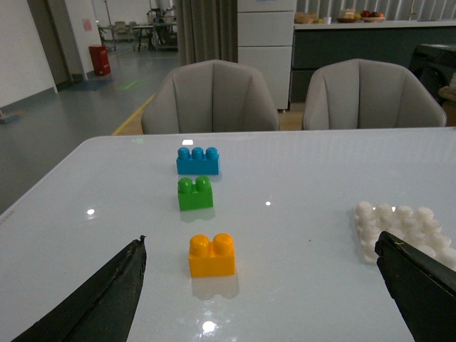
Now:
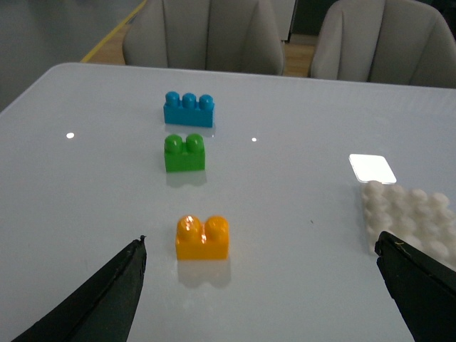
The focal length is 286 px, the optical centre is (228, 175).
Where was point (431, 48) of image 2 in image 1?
[407, 97]
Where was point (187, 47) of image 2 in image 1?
[195, 117]
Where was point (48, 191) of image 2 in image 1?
[80, 232]
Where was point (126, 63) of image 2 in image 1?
[144, 133]
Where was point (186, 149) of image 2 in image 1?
[196, 189]
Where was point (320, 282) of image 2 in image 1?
[320, 288]
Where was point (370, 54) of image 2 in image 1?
[355, 107]
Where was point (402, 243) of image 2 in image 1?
on the gripper
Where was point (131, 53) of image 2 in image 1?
[149, 126]
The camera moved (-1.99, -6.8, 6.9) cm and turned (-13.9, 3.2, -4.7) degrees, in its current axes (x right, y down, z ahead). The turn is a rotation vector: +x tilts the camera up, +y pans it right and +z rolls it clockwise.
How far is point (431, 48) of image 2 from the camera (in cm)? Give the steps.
Match in image 1: (407, 97)
Lens distortion: small
Without the rotation = (407, 97) rotated by (13.9, -3.2, 4.7) degrees = (410, 36)
Parallax in x = 410 - 431 = -21 px
Pixels from centre = 410 - 228 = 182 px
Depth = (focal length × move right - pixels from centre × move ahead) / parallax = (286 × (-1.99) - 182 × 6.9) / (-21) = (-569.14 - 1255.8) / (-21) = -1824.94 / (-21) = 86.9 cm
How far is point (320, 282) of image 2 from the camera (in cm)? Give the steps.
Match in image 1: (320, 288)
Lens distortion: small
Without the rotation = (320, 288) rotated by (13.9, -3.2, 4.7) degrees = (291, 218)
Parallax in y = 218 - 282 = -64 px
Pixels from centre = 218 - 175 = 43 px
Depth = (focal length × move down - pixels from centre × move ahead) / parallax = (286 × (-6.8) - 43 × 6.9) / (-64) = (-1944.8 - 296.7) / (-64) = -2241.5 / (-64) = 35.0 cm
